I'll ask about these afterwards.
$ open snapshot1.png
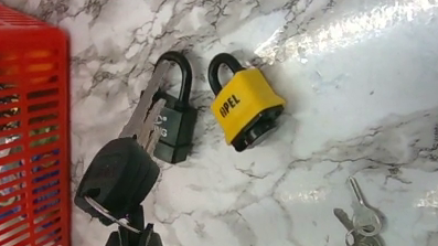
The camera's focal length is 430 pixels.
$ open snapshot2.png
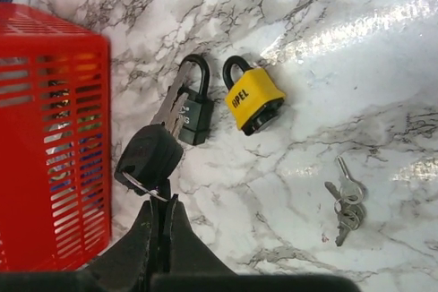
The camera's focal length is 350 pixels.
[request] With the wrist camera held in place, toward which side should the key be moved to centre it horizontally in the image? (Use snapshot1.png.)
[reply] Left.
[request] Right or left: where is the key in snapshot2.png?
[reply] Right.
